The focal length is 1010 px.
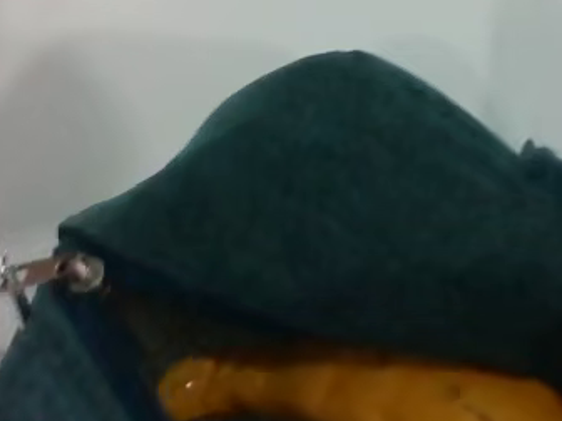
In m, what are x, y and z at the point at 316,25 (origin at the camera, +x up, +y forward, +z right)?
(0.078, 0.436, 0.016)

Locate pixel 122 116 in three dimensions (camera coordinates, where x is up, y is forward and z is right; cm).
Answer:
(3.5, 38.7, -5.8)

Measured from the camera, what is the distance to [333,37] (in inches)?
17.24

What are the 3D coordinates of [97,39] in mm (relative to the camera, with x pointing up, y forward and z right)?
(64, 395, -68)

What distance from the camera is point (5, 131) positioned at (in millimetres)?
368

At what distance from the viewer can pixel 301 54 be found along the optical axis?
0.428 metres

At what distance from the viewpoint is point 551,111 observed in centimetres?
47.4

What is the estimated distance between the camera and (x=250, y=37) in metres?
0.421

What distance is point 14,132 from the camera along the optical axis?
370mm

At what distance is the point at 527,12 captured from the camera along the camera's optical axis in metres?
0.489

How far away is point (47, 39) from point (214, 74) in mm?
63

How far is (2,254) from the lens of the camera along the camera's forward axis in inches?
12.45

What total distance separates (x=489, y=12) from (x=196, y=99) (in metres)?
0.160

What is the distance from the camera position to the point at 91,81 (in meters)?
0.388
